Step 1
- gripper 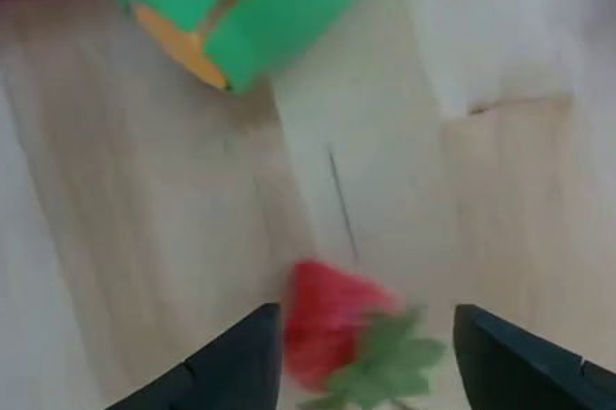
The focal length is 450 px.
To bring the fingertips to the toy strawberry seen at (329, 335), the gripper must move 13mm left, 14mm down and 18mm forward.
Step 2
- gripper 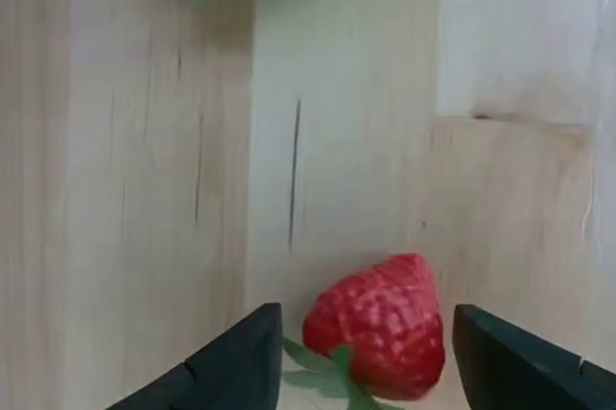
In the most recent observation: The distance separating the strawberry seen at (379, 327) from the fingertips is 10mm.
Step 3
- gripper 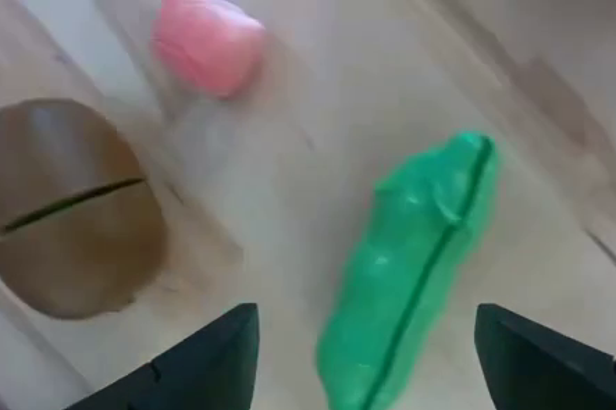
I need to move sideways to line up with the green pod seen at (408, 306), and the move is 9mm right.
